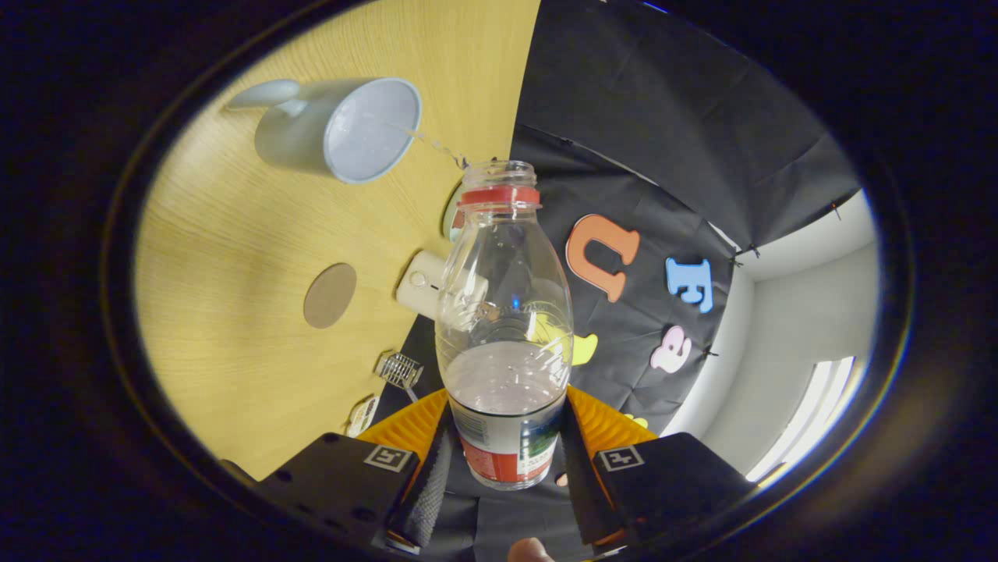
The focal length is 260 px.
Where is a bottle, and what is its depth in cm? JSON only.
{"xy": [504, 303], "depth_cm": 9.0}
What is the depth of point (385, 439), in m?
0.078
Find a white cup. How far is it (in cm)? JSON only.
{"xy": [323, 149], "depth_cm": 7.8}
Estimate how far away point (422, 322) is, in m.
0.770
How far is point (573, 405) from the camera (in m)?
0.110
